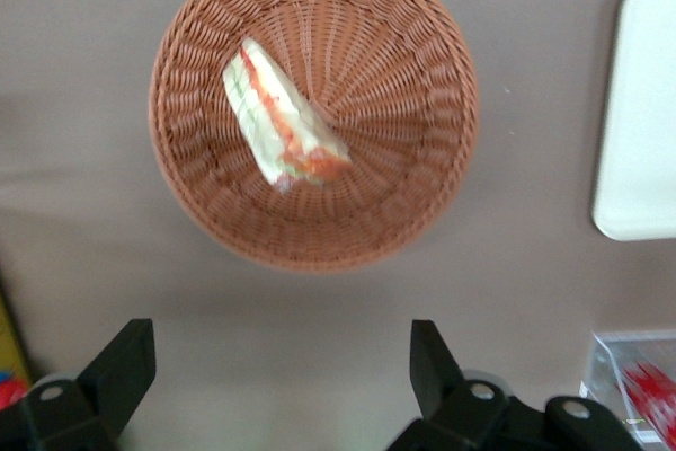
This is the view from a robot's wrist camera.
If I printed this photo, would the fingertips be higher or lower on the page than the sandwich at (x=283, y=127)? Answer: Lower
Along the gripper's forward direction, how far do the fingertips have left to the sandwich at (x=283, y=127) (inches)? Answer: Approximately 7.4 inches
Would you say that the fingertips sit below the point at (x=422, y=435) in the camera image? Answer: No
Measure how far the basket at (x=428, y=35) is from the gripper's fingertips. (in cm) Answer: Approximately 30.2 centimeters
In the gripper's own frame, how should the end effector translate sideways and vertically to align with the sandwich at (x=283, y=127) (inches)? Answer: Left 0.5 inches, up 2.6 inches
